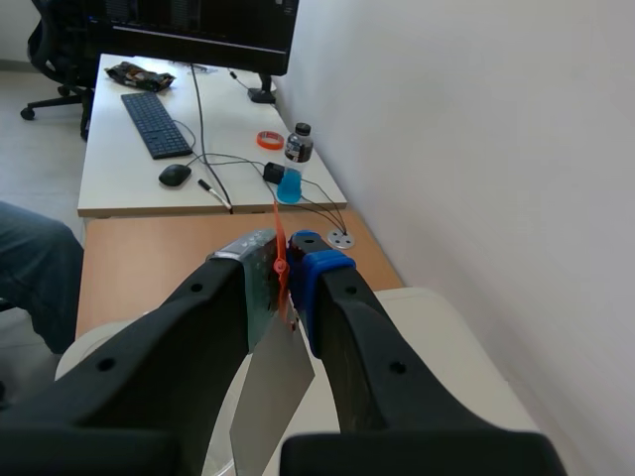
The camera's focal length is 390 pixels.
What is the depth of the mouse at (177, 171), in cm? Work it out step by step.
Physical size: about 7.4 cm
Edges: (165, 184), (184, 165)
Size in pixels = sqrt((184 - 165)^2 + (184 - 165)^2) = 27 px
Distance = focal length * physical size / size in pixels = 390 * 7.4 / 27 = 106.9 cm
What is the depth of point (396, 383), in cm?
6.2
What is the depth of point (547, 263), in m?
0.616
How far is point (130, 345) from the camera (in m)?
0.068
